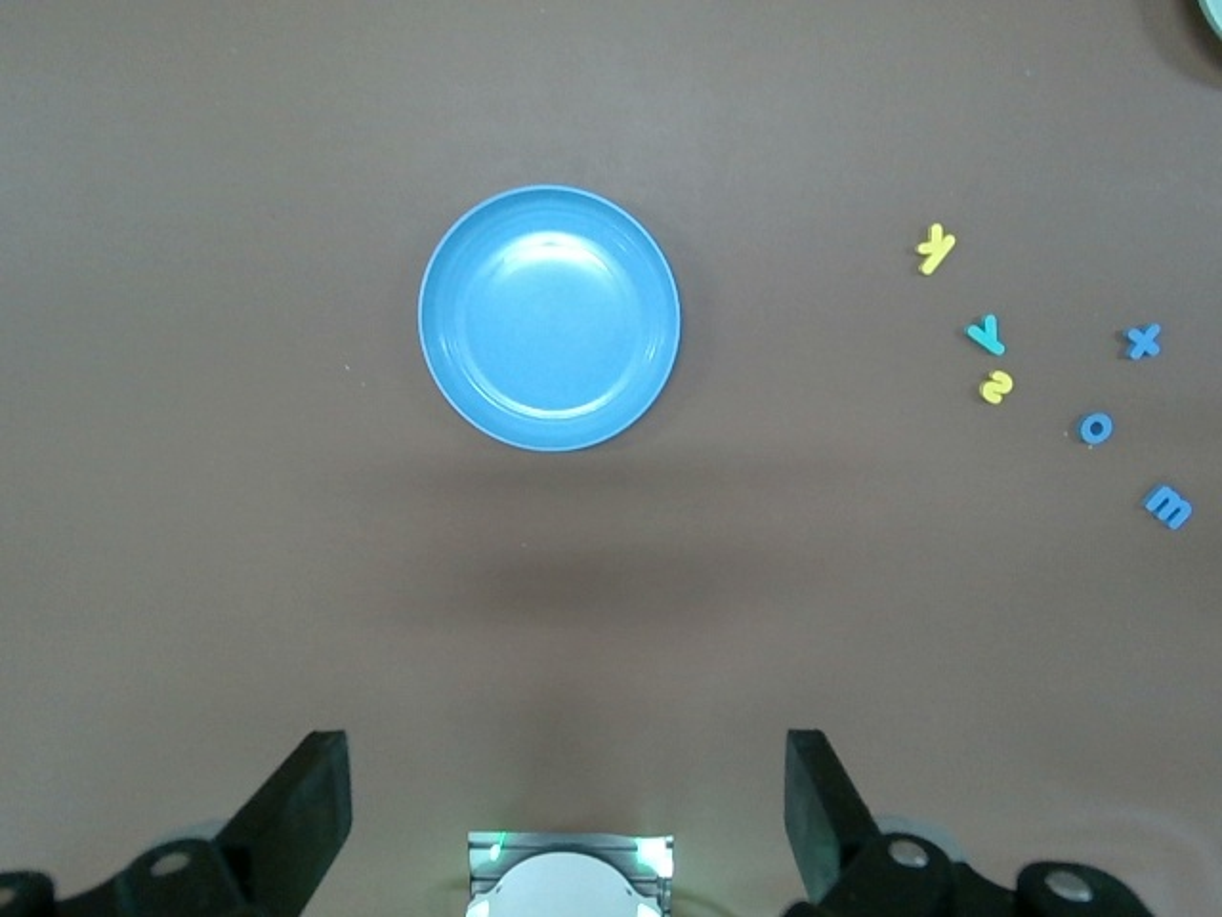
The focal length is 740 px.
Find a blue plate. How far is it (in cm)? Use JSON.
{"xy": [547, 318], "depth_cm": 57.3}
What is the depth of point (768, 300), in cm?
57.7
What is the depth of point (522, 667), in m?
0.656
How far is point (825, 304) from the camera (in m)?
0.577
